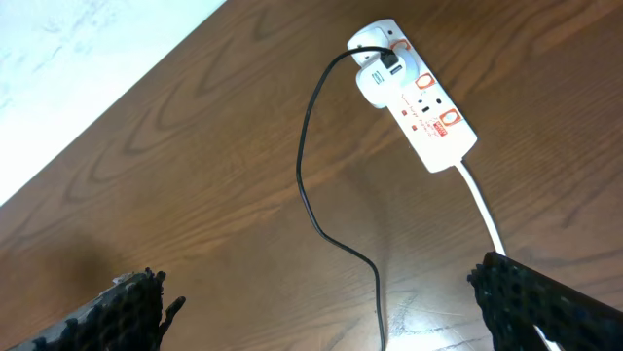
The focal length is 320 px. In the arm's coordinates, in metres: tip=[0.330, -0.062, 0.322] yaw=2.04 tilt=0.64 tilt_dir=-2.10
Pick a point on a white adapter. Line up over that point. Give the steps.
White adapter: at (401, 88)
Where the gripper would land: (408, 226)
Offset right in the image ≈ 0.001 m
Offset up in the image ≈ 0.163 m
Image right, in the arm's axes = (cos(yaw), sin(yaw)) = (cos(2.04), sin(2.04)) = (-0.452, 0.892)
Image up, in the arm's axes = (-sin(yaw), cos(yaw)) = (-0.892, -0.452)
Move = offset right · image right + offset up · image up = 0.001 · (-0.452, 0.892) + 0.163 · (-0.892, -0.452) = (-0.146, -0.073) m
Goal = tip + move = (0.330, -0.062) + (-0.146, -0.073) = (0.184, -0.135) m
Distance to move = √((-0.146)² + (-0.073)²) = 0.163 m
Lined up before moving (within 0.02 m)? 0.163 ≥ 0.02, so no
